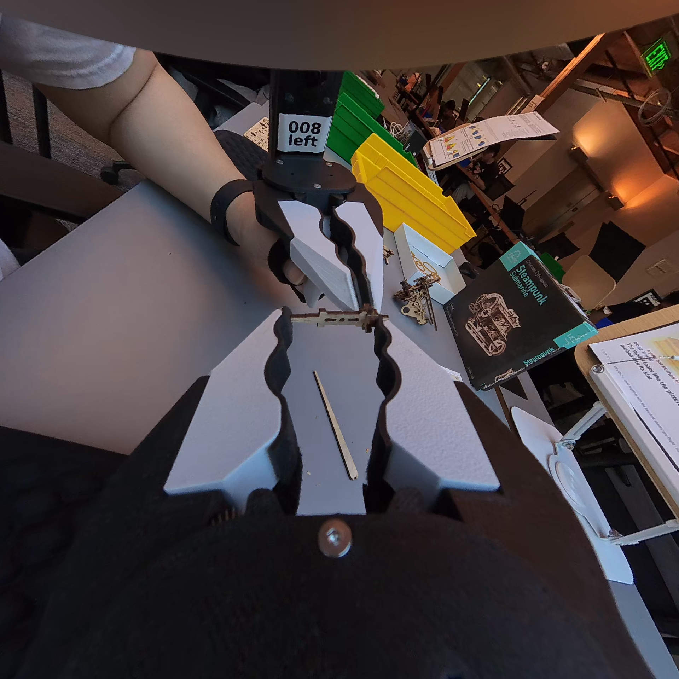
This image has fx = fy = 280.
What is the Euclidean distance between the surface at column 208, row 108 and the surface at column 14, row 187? 84.4 cm
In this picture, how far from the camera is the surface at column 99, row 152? 126.5 cm
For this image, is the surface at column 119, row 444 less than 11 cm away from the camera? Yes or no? No
